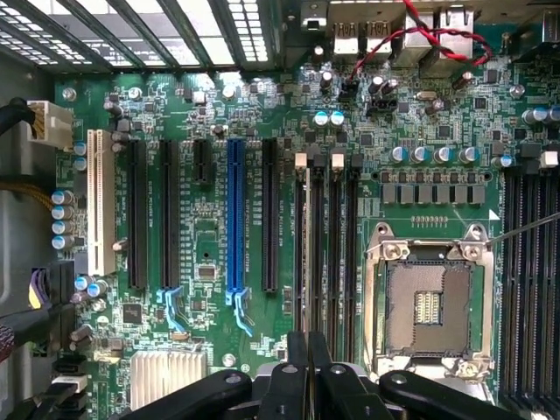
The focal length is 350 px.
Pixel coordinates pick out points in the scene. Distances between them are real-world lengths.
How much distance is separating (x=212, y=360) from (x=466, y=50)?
0.23 metres

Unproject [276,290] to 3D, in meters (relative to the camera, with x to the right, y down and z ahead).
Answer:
(-0.001, 0.047, 0.211)

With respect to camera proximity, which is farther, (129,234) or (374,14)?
(129,234)

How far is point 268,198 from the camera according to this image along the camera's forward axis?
0.670 ft

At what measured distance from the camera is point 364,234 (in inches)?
8.21

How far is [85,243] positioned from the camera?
0.21 metres

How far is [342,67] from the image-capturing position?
0.20 meters

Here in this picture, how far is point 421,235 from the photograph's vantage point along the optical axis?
207 mm

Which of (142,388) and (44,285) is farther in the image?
(142,388)

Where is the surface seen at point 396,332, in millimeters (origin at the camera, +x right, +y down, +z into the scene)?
(71, 72, 208)

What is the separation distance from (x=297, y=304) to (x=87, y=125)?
0.17m

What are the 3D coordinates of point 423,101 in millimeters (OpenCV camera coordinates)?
(86, -68, 205)

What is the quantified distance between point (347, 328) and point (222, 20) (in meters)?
0.18

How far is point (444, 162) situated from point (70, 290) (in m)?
0.24

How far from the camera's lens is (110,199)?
20.8 centimetres

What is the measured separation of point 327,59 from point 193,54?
0.256ft

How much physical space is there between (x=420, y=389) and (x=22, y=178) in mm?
224

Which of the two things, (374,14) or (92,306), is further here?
(92,306)

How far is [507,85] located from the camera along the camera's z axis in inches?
7.95

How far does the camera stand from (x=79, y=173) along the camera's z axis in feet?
0.69

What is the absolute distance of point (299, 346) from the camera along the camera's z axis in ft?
0.40
